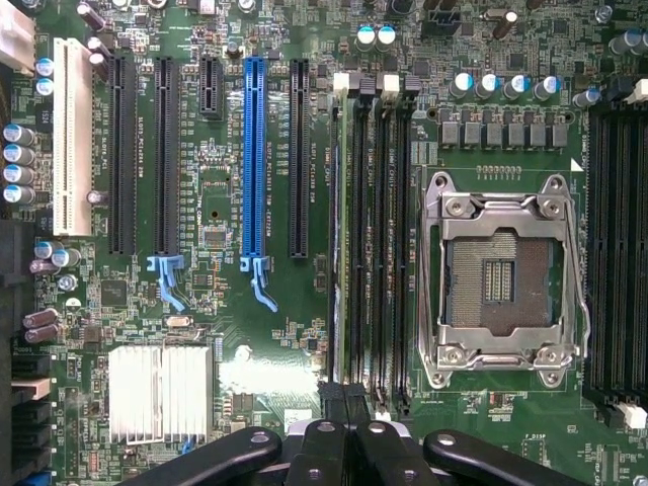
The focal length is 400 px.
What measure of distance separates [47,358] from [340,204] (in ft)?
0.512

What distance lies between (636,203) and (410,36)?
13.4cm

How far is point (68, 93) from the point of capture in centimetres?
17.2

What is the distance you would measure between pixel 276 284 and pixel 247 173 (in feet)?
0.173

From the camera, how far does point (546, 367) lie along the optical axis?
187mm

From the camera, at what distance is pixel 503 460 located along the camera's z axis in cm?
8.6

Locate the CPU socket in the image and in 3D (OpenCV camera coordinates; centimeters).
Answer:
[502,278], at (8.5, 1.5, 18.9)

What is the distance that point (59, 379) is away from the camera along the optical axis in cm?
18.7

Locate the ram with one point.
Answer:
(340, 243)

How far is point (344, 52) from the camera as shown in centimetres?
18.8

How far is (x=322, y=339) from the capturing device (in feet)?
0.624

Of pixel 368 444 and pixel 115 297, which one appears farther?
pixel 115 297

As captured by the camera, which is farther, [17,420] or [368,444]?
[17,420]

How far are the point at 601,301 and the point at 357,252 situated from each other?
12.0 cm

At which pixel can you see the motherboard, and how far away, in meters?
(234, 365), 0.189 meters

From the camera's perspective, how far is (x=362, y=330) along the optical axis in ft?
0.617

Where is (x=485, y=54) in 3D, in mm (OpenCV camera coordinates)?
(78, -93, 190)

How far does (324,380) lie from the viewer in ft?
0.623

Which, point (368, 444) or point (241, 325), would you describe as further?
point (241, 325)

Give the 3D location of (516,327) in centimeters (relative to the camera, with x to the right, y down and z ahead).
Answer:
(9.2, 3.8, 18.9)
